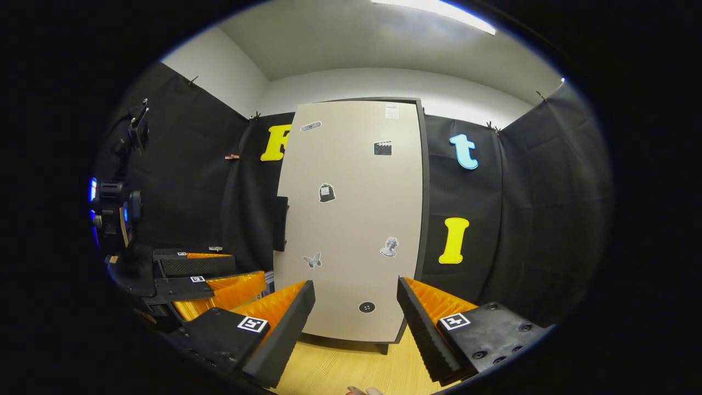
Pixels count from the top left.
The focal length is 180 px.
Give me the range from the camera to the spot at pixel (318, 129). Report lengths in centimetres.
44.4 cm from the camera.
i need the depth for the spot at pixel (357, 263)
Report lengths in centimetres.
37.9 cm or so.
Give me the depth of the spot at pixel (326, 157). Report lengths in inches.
Estimated at 16.8 in.
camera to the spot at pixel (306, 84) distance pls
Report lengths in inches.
It's about 52.9 in away.
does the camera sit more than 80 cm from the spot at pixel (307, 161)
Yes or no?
no
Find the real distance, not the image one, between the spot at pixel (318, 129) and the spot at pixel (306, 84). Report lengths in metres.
About 1.469 m apart.
